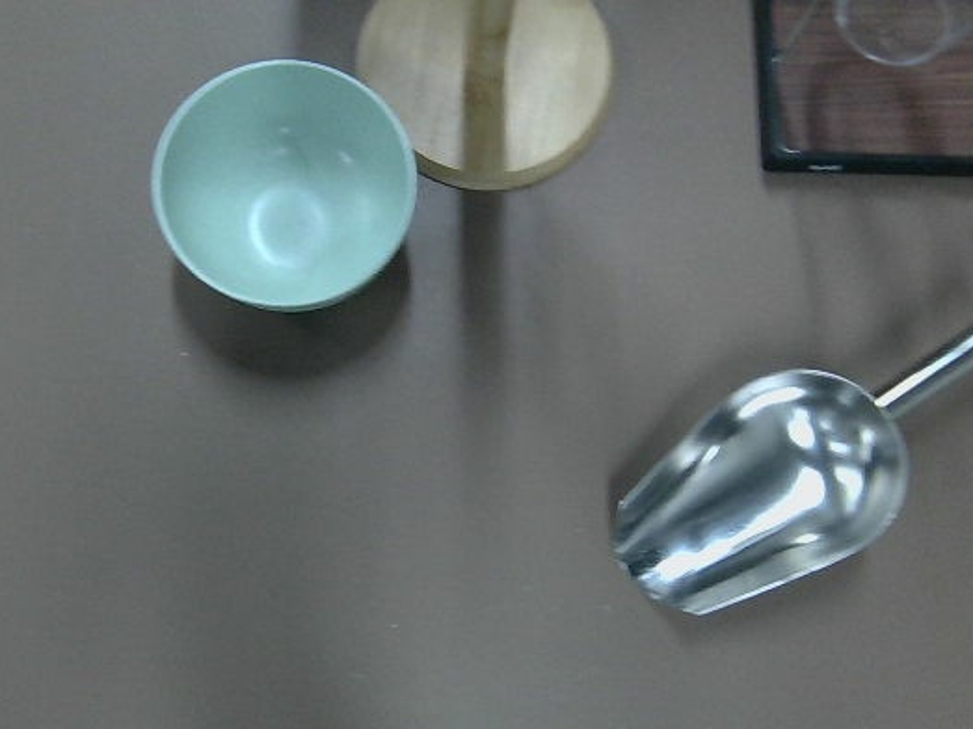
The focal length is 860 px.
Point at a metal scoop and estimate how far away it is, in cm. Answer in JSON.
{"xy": [791, 478], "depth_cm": 44.2}
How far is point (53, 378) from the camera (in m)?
0.482
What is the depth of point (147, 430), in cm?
47.7
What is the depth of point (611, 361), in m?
0.481
